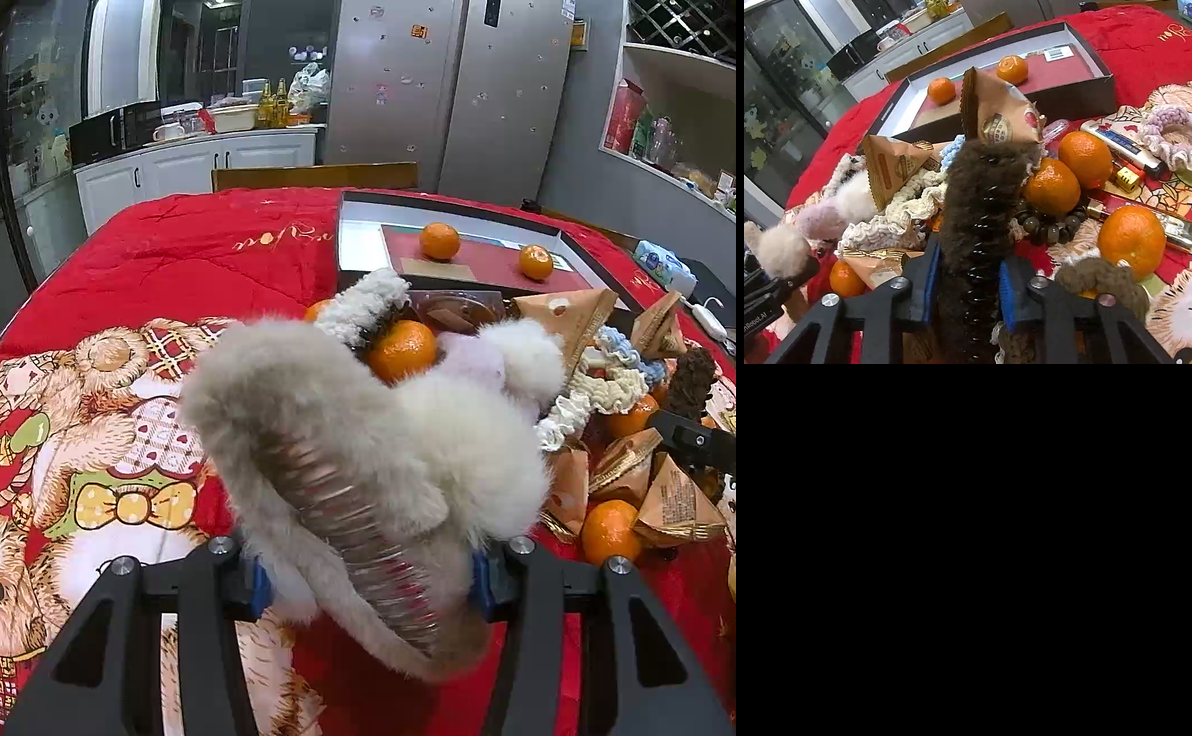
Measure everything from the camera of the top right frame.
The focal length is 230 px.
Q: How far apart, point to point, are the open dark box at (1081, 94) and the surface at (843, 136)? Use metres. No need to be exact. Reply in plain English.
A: Roughly 0.53m in a straight line.
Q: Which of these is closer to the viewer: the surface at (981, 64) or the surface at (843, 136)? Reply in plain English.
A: That would be the surface at (981, 64).
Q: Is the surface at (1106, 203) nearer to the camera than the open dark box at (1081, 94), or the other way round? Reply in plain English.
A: Looks like the surface at (1106, 203).
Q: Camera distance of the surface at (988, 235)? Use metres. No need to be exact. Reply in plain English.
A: It's 0.10m away.
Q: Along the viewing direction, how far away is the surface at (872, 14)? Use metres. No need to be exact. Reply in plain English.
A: About 1.66m from the camera.
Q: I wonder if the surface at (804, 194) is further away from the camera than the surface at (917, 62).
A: no
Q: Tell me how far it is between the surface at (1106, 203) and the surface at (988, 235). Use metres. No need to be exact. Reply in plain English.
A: I get 0.09m.
